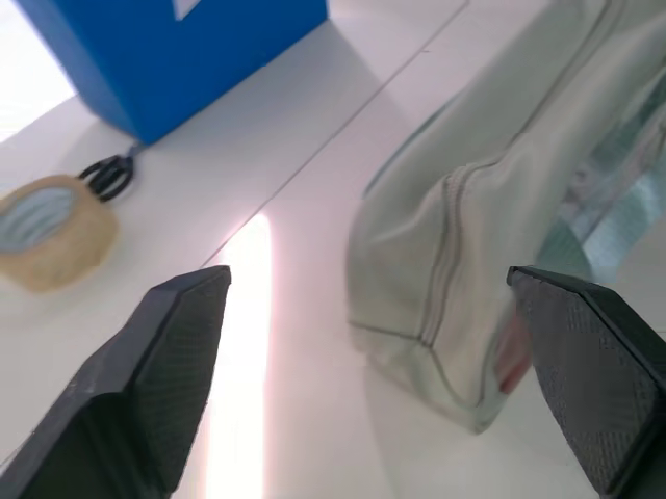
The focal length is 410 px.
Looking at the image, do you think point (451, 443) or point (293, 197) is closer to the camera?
point (451, 443)

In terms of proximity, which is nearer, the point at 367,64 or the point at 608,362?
the point at 608,362

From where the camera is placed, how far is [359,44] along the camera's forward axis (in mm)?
511

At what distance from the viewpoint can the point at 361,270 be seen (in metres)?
0.187

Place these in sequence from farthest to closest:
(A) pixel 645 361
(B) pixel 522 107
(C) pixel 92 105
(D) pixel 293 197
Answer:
(C) pixel 92 105, (D) pixel 293 197, (B) pixel 522 107, (A) pixel 645 361

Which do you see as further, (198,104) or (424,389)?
(198,104)

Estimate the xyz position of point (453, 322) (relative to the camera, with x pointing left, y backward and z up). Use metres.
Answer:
(-0.054, -0.186, -0.032)

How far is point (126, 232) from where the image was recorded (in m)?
0.386

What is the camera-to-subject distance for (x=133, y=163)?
448 mm

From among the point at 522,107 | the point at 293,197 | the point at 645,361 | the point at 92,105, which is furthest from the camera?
the point at 92,105

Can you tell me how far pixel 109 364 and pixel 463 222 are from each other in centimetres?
13.0

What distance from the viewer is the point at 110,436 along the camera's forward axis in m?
0.058

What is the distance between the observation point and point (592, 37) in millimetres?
202

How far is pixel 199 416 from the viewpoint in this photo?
0.078 meters

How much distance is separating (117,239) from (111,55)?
0.179m

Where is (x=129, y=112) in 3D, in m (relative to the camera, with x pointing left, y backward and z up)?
(0.215, -0.429, 0.147)

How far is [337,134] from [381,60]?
0.136 meters

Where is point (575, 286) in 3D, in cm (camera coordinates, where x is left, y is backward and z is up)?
(-4.8, -8.0, -0.7)

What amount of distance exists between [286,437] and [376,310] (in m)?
0.106

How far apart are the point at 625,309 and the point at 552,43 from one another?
18.5cm

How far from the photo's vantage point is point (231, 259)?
34.0 cm

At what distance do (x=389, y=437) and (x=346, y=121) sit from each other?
0.308 metres

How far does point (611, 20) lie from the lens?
0.203 meters
